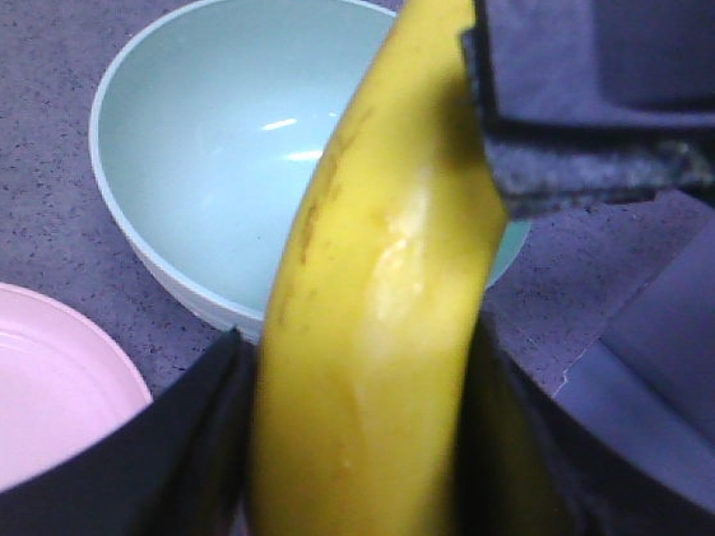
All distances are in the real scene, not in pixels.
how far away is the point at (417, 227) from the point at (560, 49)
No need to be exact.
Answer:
about 4 centimeters
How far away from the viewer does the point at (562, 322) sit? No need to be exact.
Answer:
about 37 centimeters
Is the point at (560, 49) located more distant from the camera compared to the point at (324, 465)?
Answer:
no
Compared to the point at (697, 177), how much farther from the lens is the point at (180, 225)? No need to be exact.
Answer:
about 23 centimeters
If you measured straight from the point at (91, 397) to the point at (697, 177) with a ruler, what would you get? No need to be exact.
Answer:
about 26 centimeters
